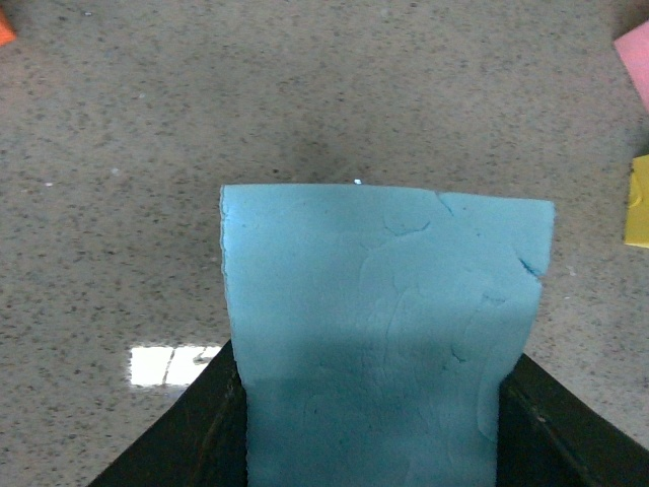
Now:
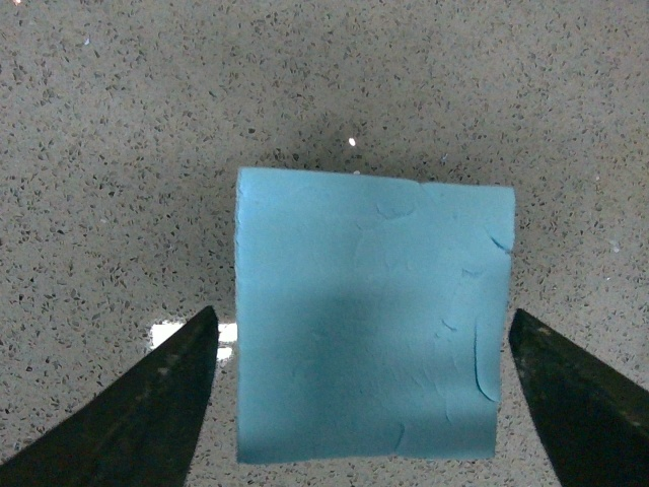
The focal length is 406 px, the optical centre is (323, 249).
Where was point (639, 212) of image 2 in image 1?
[590, 243]
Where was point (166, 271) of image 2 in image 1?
[201, 288]
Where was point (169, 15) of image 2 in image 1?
[210, 77]
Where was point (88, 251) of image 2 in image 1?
[136, 270]
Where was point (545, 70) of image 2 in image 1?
[512, 126]
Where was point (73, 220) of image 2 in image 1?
[124, 244]
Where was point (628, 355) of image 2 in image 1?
[585, 363]
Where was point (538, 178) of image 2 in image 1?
hidden
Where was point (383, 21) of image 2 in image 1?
[382, 85]
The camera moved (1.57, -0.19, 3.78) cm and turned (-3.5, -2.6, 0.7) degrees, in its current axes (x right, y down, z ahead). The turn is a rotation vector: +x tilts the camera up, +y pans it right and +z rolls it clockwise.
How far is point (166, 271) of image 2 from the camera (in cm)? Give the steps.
Same point in image 1: (201, 288)
Lens distortion: small
With the camera's turn undone = (201, 288) rotated by (3.5, 2.6, -0.7) degrees = (222, 264)
Shift in x = 222 - 166 = 56 px
Pixels from centre = 222 - 323 = -101 px
Depth = (focal length * move right - pixels from centre * move ahead) / shift = (406 * 1.57 - (-101) * 3.78) / 56 = (637.42 - (-381.78)) / 56 = 1019.2 / 56 = 18.2 cm
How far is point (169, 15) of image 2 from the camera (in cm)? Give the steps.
Same point in image 1: (210, 77)
Lens distortion: small
With the camera's turn undone = (210, 77) rotated by (3.5, 2.6, -0.7) degrees = (224, 51)
Shift in x = 224 - 169 = 55 px
Pixels from centre = 224 - 323 = -99 px
Depth = (focal length * move right - pixels from centre * move ahead) / shift = (406 * 1.57 - (-99) * 3.78) / 55 = (637.42 - (-374.22)) / 55 = 1011.64 / 55 = 18.4 cm
